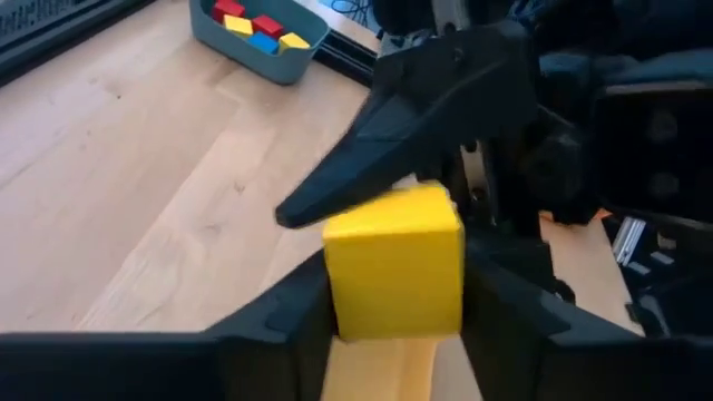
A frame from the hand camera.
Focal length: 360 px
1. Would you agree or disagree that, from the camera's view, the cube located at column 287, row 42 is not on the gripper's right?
Agree
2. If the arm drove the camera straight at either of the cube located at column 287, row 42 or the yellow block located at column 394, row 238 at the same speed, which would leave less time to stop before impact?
The yellow block
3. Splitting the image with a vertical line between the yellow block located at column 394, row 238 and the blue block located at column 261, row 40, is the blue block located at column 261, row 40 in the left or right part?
Left
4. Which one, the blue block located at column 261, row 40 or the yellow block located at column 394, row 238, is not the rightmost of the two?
The blue block
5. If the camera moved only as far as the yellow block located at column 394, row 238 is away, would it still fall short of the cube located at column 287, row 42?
Yes
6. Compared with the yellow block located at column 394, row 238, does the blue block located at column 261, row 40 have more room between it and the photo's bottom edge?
Yes
